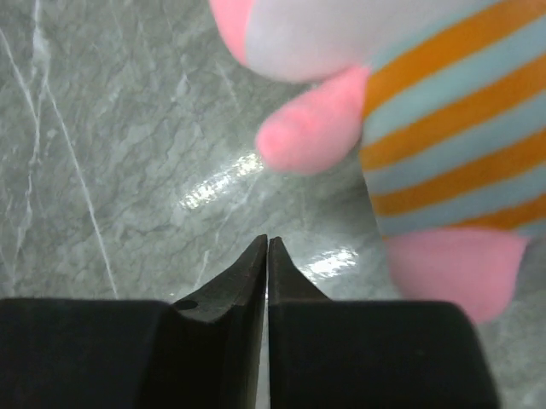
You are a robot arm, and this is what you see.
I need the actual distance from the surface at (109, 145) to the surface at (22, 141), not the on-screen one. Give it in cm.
Somewhere around 7.5cm.
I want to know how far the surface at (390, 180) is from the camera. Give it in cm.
Its depth is about 11.0cm.
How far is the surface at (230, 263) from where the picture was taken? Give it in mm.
Maybe 210mm.
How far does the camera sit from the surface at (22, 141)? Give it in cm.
23.4cm from the camera.
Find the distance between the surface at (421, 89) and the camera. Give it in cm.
Approximately 9.7cm.
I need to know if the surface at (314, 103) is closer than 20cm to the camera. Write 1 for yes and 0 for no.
1
